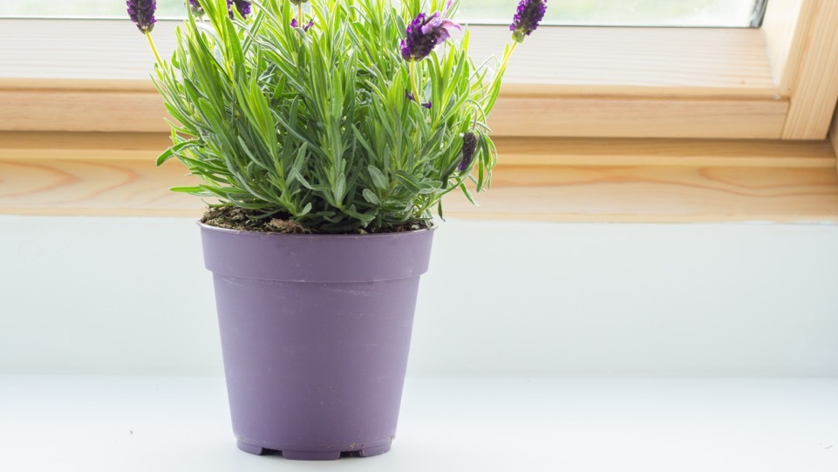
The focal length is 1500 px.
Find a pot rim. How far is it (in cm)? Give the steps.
Position in the image: (313, 236)
Edge pixels: (200, 228), (432, 232)
Size in the image = √((432 − 200)² + (232 − 228)²) = 232 px
Physical size ≈ 13.2 cm
Distance = focal length × physical size ÷ size in the image = 1500 × 13.2 ÷ 232 = 85.3 cm
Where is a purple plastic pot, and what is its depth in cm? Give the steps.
Position in the image: (315, 335)
Edge pixels: (315, 235), (315, 459)
Size in the image = 459 − 235 = 224 px
Physical size ≈ 12.4 cm
Distance = focal length × physical size ÷ size in the image = 1500 × 12.4 ÷ 224 = 83.0 cm
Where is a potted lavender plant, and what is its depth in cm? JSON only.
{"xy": [323, 161], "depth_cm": 82.2}
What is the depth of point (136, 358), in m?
1.103
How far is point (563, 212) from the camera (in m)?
1.117
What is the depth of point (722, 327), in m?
1.123
